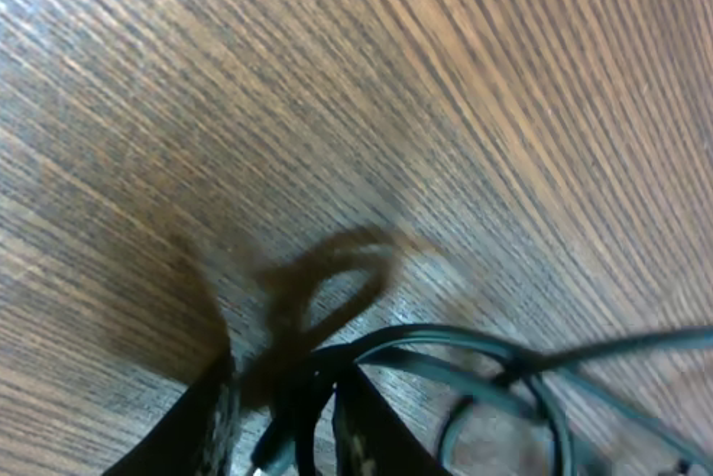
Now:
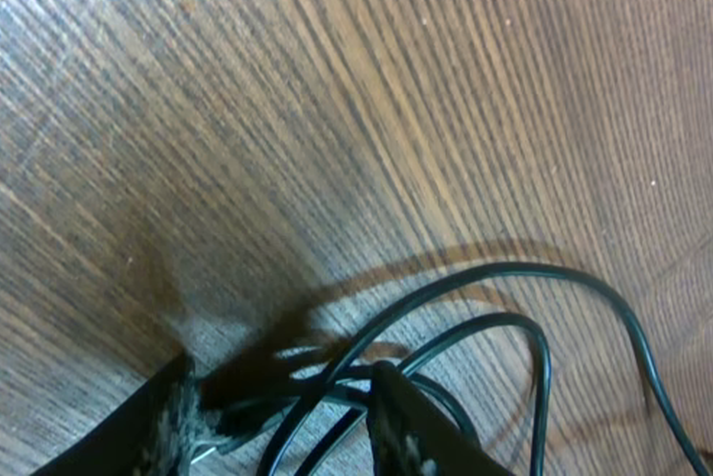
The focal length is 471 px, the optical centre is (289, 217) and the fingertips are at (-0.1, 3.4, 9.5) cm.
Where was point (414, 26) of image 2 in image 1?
out of view
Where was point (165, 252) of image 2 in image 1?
[261, 237]
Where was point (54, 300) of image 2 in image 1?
[167, 299]
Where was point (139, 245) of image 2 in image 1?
[236, 235]
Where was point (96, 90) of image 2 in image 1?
[176, 91]
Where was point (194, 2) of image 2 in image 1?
out of view
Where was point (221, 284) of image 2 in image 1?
[316, 259]
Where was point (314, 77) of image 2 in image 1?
[384, 37]
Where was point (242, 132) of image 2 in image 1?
[320, 108]
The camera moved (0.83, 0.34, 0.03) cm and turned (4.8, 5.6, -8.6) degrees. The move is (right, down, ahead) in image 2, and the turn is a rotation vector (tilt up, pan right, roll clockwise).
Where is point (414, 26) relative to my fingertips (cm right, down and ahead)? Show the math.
Same point in image 1: out of view, so can't triangulate
Depth ≈ 9.2 cm
Right of the camera = (x - centre x) · depth / focal length = (414 - 289) · 9.2 / 471 = 2.4 cm
Down from the camera = (y - centre y) · depth / focal length = (26 - 217) · 9.2 / 471 = -3.7 cm
Offset = (right, down, depth) - fingertips = (2.4, -3.7, 9.2) - (-0.1, 3.4, 9.5) = (2.5, -7.1, -0.3) cm
Between the fingers? no
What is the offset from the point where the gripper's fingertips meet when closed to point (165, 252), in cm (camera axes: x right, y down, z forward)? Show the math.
Same point in image 1: (261, 237)
Lens distortion: small
Without the rotation = (261, 237) rotated by (-4.8, -5.6, 8.6) degrees = (208, 269)
Parallax in x = 208 - 165 = 43 px
Pixels from centre = 208 - 289 = -81 px
Depth = (focal length · move right - pixels from centre · move ahead) / parallax = (471 · 0.83 - (-81) · 0.03) / 43 = (390.93 - (-2.43)) / 43 = 393.36 / 43 = 9.1 cm
Right of the camera = (x - centre x) · depth / focal length = (165 - 289) · 9.1 / 471 = -2.4 cm
Down from the camera = (y - centre y) · depth / focal length = (252 - 217) · 9.1 / 471 = 0.7 cm
Offset = (right, down, depth) - fingertips = (-2.4, 0.7, 9.1) - (-0.1, 3.4, 9.5) = (-2.3, -2.7, -0.4) cm
Between the fingers? no
